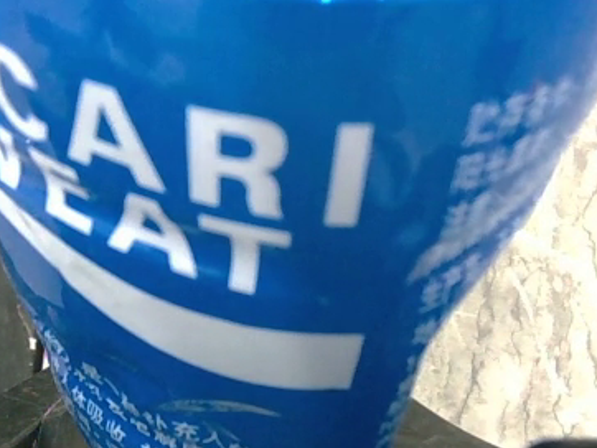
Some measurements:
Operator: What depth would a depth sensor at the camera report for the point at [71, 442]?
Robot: Around 75 millimeters.
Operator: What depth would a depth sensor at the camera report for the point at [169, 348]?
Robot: Around 54 millimeters.
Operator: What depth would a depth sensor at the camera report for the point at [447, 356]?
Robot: Around 234 millimeters.
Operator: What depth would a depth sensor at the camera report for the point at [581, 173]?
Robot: Around 230 millimeters.
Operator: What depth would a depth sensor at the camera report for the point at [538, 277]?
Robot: Around 231 millimeters.
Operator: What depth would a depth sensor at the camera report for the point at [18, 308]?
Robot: Around 249 millimeters.
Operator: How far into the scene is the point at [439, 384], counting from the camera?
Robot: Around 234 millimeters.
